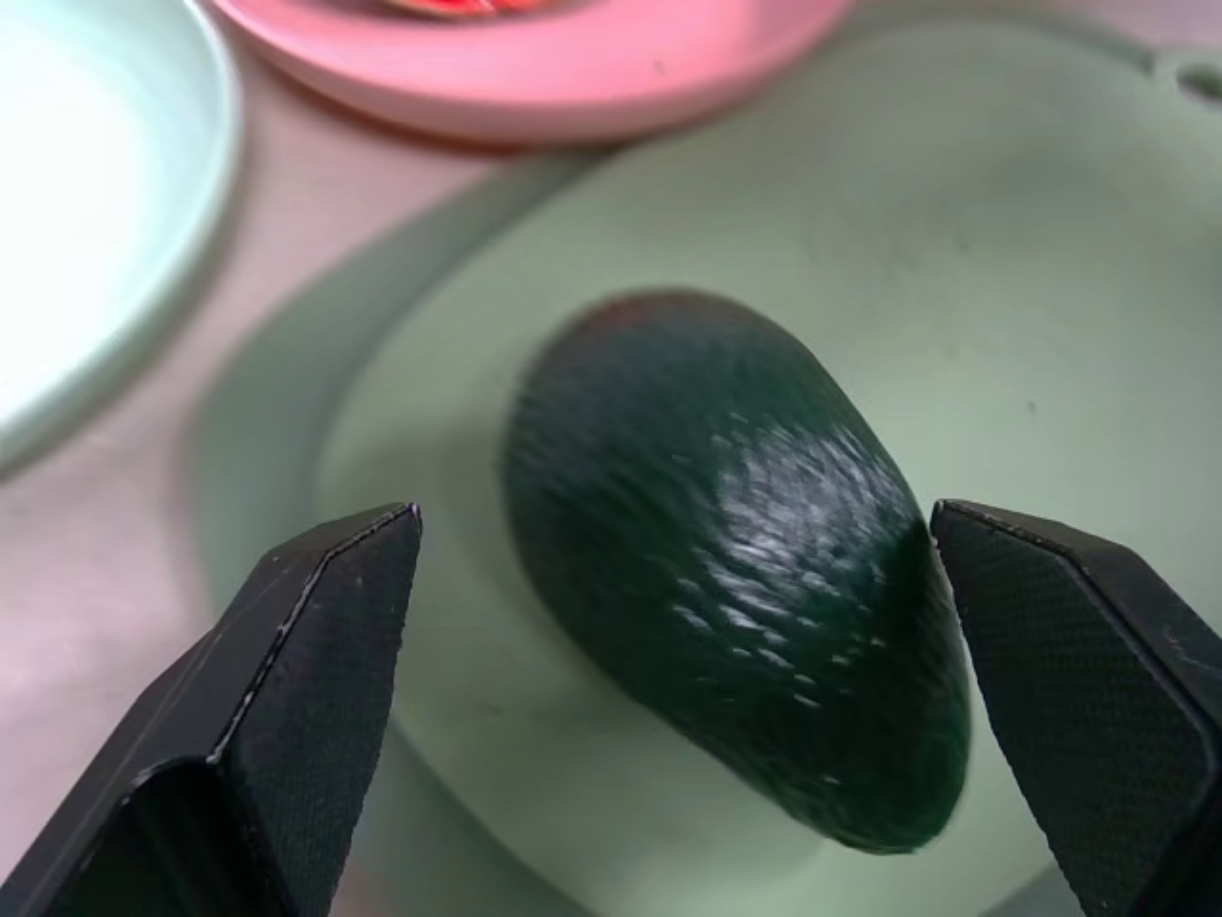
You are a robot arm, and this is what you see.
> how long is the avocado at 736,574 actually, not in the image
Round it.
0.08 m
